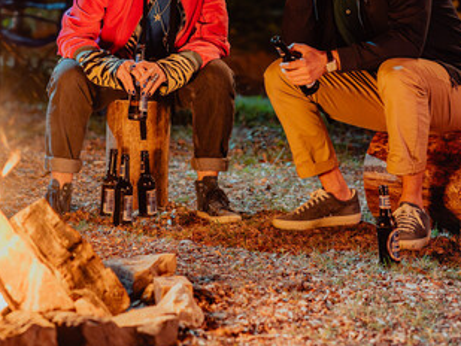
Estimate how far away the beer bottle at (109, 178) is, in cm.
464.5
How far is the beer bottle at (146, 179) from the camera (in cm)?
471.9
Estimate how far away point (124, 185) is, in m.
4.637
